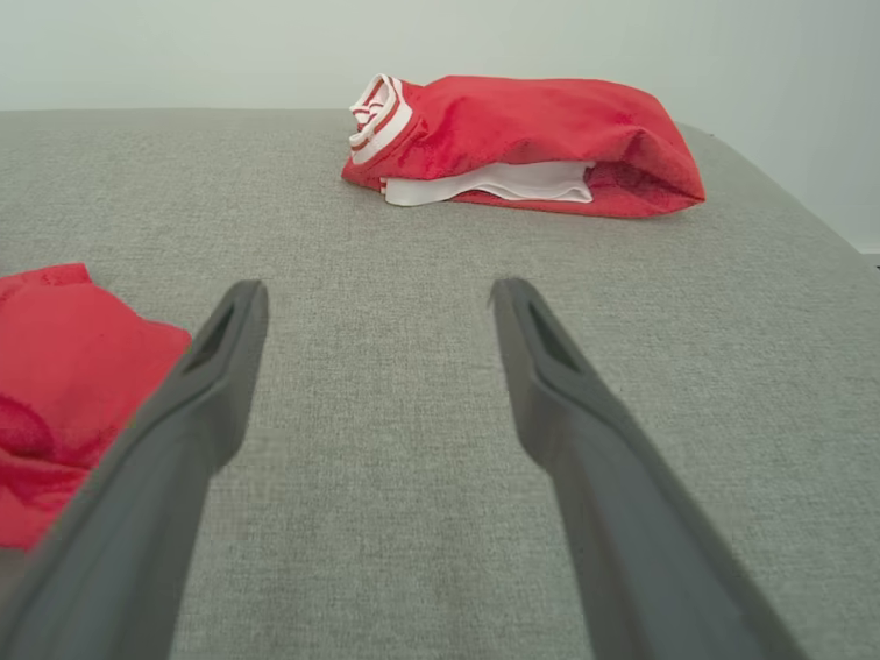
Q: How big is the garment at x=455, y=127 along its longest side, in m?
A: 0.185 metres.
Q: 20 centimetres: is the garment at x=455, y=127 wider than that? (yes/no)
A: No.
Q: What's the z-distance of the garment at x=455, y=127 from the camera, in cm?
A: Estimated at 32.1 centimetres.
